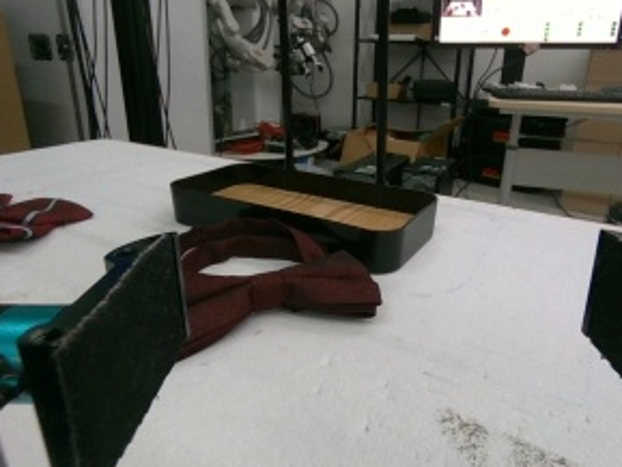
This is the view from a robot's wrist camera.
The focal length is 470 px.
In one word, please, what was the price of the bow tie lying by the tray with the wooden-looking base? Unknown
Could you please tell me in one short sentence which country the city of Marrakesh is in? Marrakesh is in Morocco.
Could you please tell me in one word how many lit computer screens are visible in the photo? One
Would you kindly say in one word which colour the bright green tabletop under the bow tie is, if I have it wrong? White
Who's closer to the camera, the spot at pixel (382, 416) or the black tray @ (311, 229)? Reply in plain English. The spot at pixel (382, 416), by the look of it.
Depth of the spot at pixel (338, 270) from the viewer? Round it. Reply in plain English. Depth: 11 inches.
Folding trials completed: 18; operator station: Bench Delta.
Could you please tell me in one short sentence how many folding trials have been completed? 18 folding trials have been completed.
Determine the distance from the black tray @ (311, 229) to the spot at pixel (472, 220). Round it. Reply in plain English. Straight line: 6 inches.
